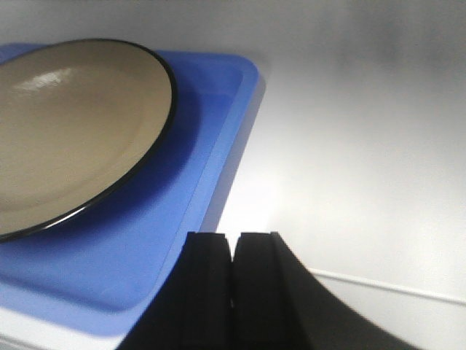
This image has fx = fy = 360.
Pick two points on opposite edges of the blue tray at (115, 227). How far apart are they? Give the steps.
Real span ≈ 27.2 cm
Edges: (41, 318), (250, 62)
Span in pixels = sqrt((250 - 41)^2 + (318 - 62)^2) = 330 px
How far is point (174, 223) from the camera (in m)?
0.282
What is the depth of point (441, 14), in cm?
42.7
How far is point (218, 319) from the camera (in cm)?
7.2
